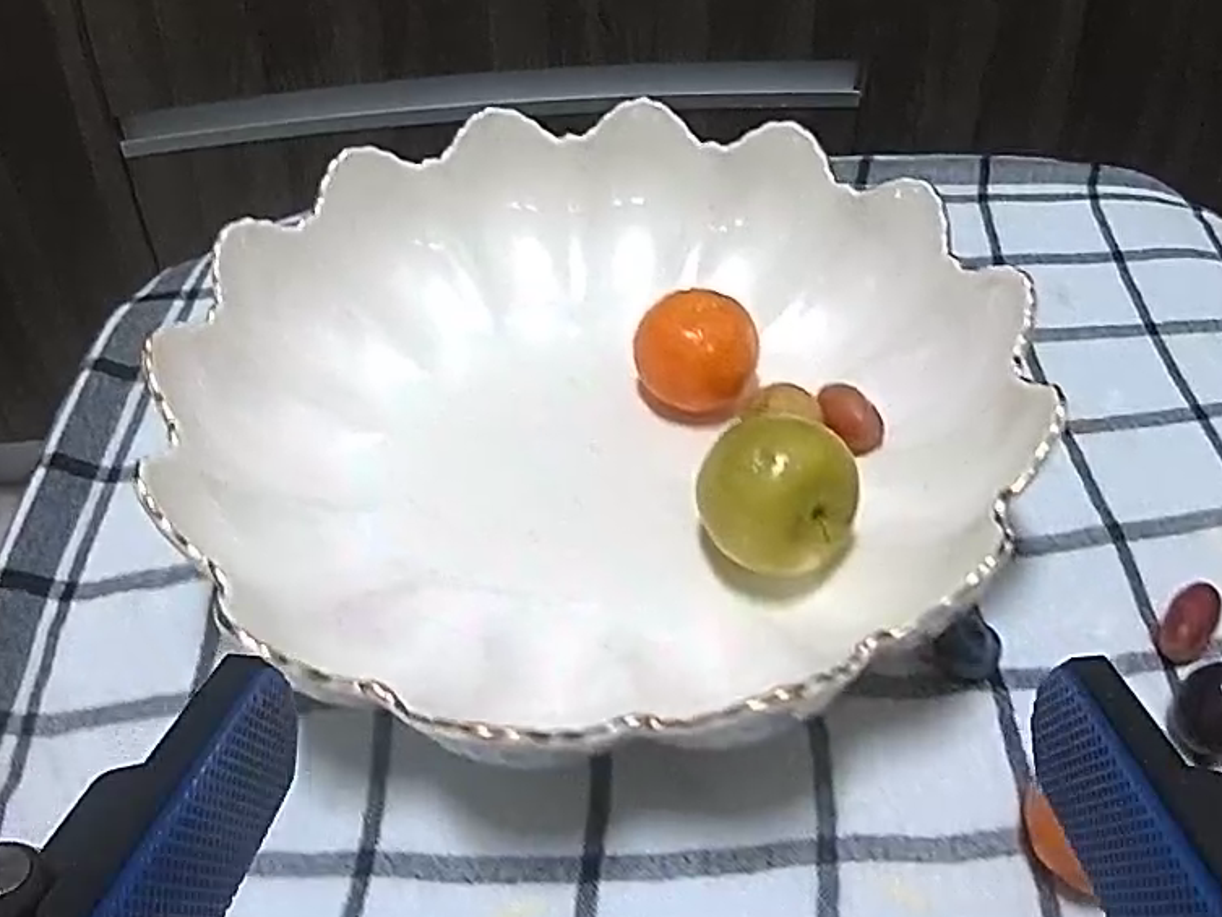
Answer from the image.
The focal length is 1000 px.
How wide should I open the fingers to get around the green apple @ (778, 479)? ~1.8 inches
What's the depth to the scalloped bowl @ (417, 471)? ~13.2 inches
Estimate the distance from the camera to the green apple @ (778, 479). ~10.9 inches
